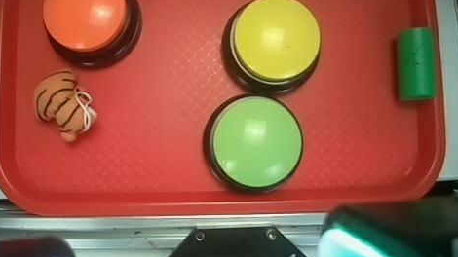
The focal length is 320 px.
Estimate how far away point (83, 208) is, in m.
0.275
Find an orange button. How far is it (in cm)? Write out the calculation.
Position in the image: (83, 4)
Edge pixels: (43, 10), (126, 10)
Apparent size = 126 − 43 = 83 px
Real size ≈ 7.1 cm
Distance from the camera = focal length × real size ÷ apparent size = 320 × 7.1 ÷ 83 = 27.4 cm
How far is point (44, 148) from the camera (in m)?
0.290
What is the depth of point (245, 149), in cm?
25.8
